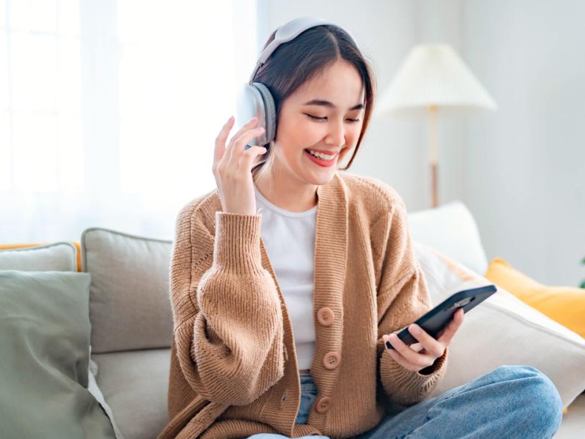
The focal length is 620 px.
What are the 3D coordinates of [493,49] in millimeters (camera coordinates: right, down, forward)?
(995, -842, 3048)

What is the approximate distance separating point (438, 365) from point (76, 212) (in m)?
1.38

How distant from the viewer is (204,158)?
2.34m

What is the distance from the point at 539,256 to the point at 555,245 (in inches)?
4.2

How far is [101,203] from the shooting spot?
6.95ft

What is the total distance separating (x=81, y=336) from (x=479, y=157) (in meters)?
2.49

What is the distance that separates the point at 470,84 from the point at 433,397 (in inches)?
65.8

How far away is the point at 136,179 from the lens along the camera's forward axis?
2.20m

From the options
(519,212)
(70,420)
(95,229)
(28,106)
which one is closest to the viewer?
(70,420)

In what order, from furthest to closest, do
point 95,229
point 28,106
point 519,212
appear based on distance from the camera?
1. point 519,212
2. point 28,106
3. point 95,229

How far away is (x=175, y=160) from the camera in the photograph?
227 centimetres

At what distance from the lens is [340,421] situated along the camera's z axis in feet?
3.80

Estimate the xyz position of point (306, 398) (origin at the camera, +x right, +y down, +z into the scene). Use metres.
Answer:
(0.03, 0.34, 1.17)

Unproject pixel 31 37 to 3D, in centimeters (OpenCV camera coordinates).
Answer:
(-81, -57, 196)

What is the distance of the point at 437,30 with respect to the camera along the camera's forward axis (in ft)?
10.1

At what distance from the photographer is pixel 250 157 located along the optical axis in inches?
42.7

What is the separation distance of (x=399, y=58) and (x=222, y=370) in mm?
2399

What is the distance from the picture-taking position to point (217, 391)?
1038 millimetres

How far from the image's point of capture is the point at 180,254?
115cm

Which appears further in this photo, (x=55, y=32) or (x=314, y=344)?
(x=55, y=32)

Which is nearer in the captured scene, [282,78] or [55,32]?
[282,78]

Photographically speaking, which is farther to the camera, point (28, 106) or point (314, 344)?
point (28, 106)

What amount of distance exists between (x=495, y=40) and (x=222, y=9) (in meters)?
1.42
